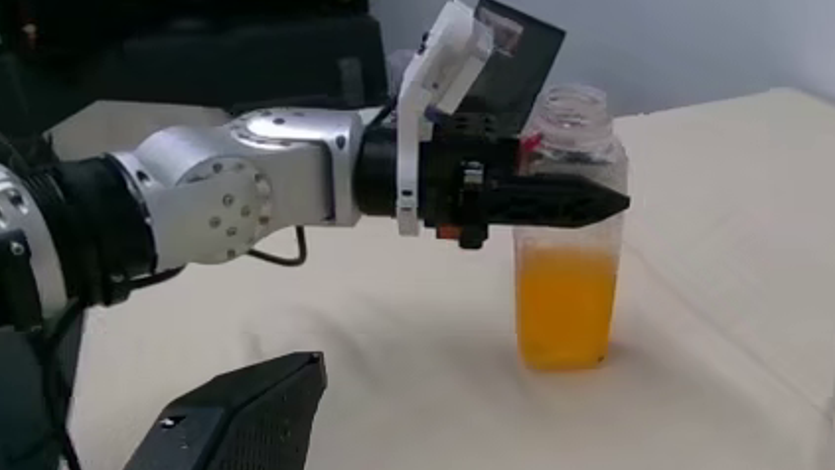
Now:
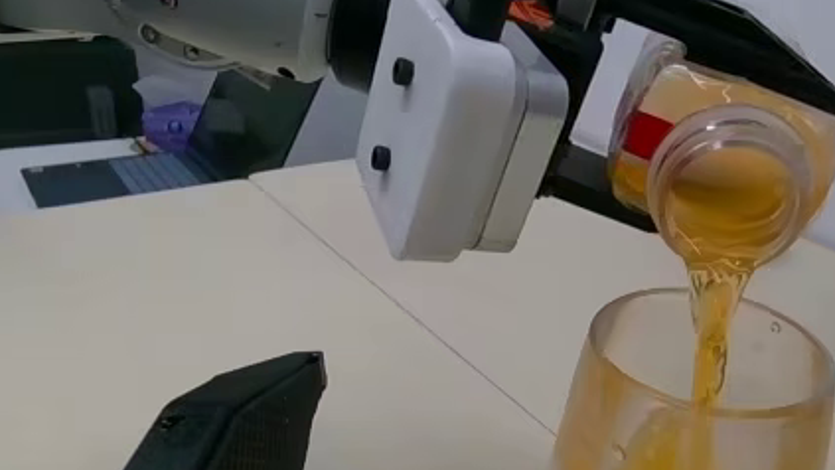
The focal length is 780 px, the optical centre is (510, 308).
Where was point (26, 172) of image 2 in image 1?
hidden
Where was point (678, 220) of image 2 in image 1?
moved
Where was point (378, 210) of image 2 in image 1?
moved
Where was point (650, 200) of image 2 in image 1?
moved
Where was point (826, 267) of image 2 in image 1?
out of view
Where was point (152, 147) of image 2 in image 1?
hidden
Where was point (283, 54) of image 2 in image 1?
moved
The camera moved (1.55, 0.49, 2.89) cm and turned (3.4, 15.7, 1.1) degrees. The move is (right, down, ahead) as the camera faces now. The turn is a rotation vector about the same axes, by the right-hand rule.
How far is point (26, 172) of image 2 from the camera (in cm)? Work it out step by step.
Same point in image 1: hidden, so can't triangulate
Depth ~ 95.6 cm
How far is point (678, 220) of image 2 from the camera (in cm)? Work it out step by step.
Same point in image 1: it moved, so can't triangulate
Depth ~ 18.7 cm
